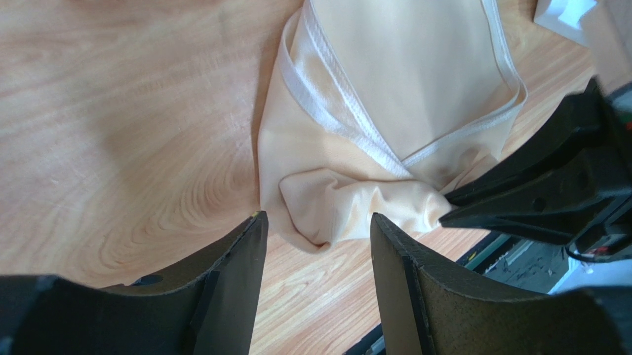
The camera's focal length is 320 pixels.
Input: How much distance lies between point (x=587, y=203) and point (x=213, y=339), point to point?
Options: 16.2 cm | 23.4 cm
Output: 16.2 cm
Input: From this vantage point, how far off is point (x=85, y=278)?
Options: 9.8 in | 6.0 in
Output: 6.0 in
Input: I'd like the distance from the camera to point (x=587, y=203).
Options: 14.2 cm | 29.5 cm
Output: 14.2 cm
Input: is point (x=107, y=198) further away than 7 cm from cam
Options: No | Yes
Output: Yes
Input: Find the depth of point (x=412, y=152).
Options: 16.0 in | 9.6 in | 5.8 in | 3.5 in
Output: 9.6 in
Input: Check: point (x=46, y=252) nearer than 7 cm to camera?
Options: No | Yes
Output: No
